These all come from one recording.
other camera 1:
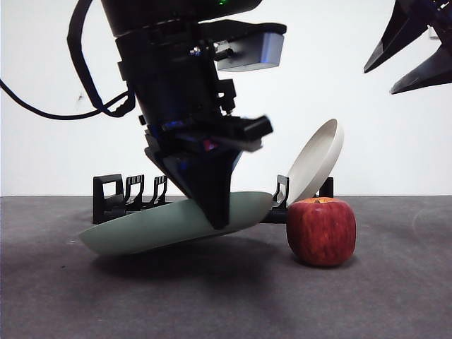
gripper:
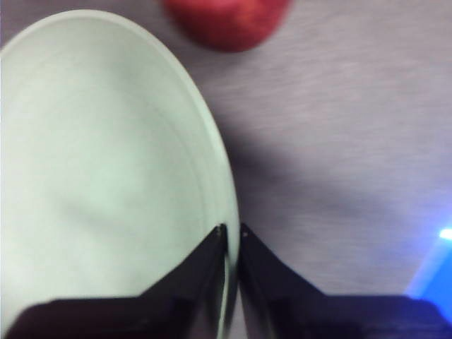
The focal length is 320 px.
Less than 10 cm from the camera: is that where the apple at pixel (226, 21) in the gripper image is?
No

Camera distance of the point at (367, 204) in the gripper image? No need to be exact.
18 cm

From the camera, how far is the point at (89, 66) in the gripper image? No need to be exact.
17 cm

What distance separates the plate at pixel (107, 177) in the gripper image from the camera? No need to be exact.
19 cm

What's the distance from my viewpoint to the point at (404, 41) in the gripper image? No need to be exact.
18 cm

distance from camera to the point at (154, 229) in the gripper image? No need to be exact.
18 cm

